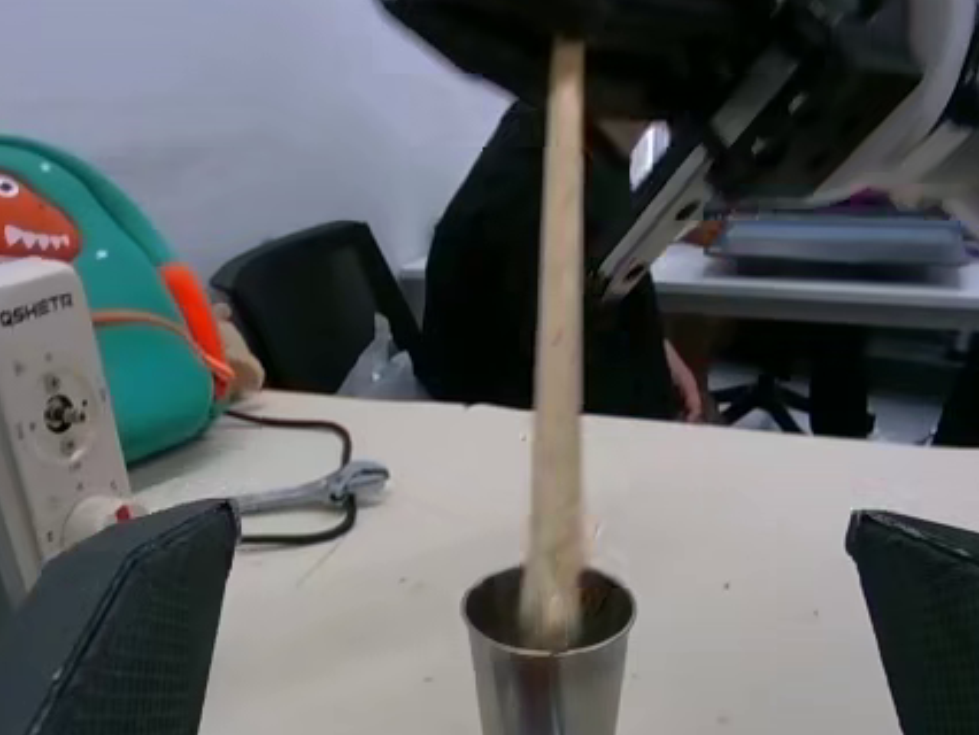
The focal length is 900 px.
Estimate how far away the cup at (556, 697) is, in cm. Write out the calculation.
Physical size ≈ 5.1 cm
Endpoints: (476, 695), (618, 699)
Apparent size = sqrt((618 - 476)^2 + (699 - 695)^2) = 142 px
Depth = focal length * physical size / apparent size = 900 * 5.1 / 142 = 32.3 cm
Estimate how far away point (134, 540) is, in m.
0.081
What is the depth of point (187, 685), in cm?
8.4
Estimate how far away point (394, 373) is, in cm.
98.8
